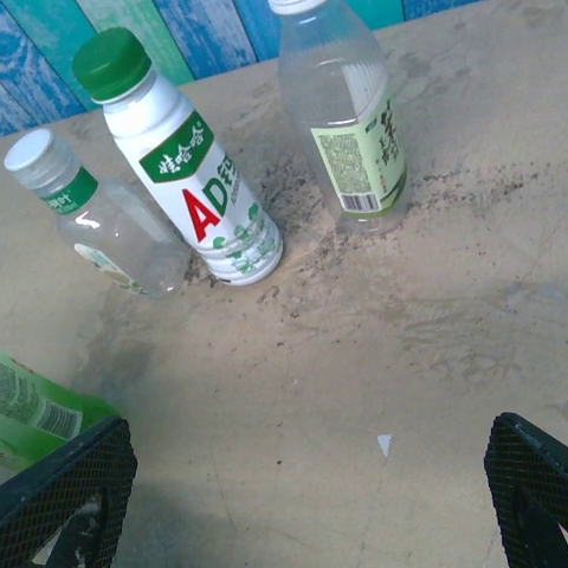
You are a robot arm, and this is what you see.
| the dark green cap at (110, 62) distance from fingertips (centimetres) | 23.3 |
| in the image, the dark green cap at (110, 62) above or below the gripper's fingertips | above |
